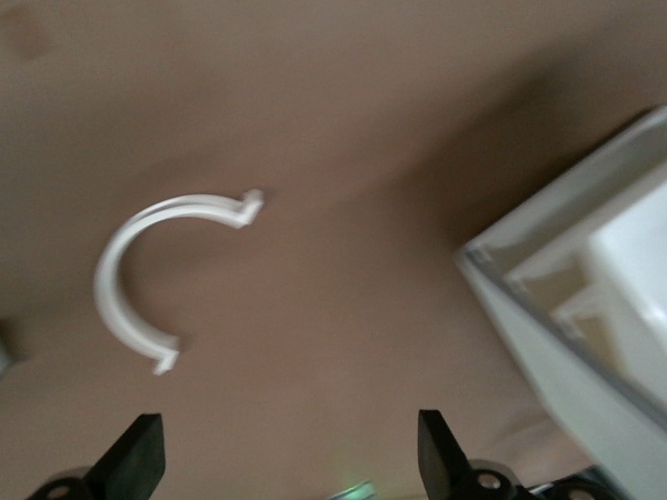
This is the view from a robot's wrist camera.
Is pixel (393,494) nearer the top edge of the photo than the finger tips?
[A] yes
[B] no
B
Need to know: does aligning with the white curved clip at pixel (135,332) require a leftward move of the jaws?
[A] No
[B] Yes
B
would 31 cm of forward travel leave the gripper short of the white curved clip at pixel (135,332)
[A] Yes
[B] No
B
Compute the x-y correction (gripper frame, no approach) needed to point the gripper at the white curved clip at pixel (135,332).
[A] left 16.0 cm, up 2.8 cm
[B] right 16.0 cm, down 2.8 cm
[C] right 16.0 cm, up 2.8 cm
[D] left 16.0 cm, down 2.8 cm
D
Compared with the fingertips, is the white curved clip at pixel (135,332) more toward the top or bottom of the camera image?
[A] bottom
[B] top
B
